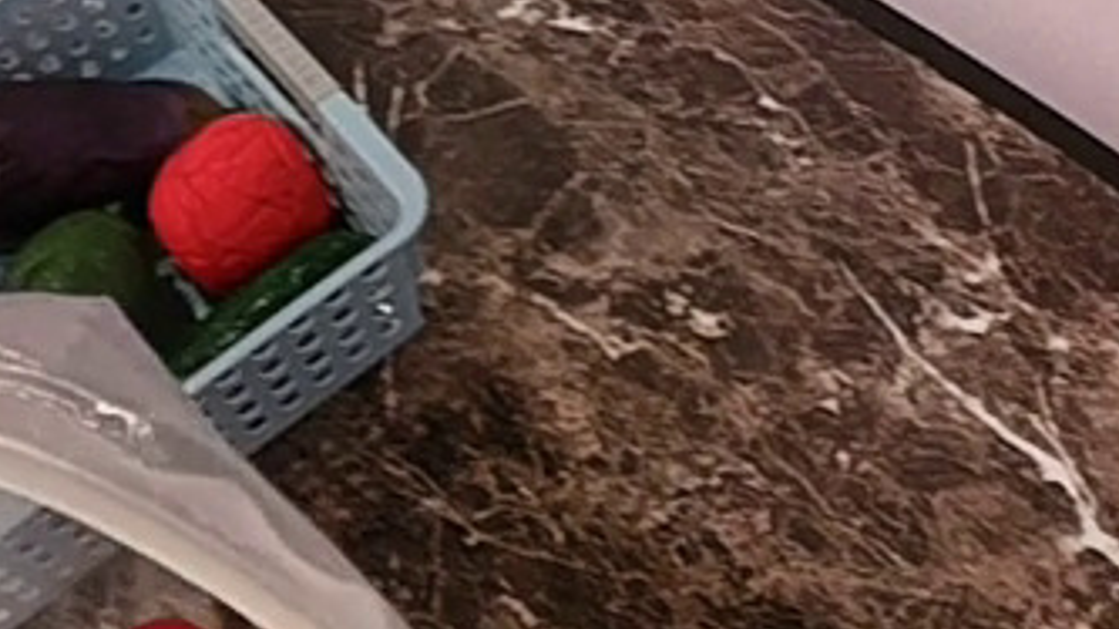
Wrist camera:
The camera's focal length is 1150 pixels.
lens-to-eggplant at pixel (5, 159) distance: 414 mm.
nearer the camera, the bumpy red ball or the basket: The bumpy red ball.
the bumpy red ball real width: 61 mm.
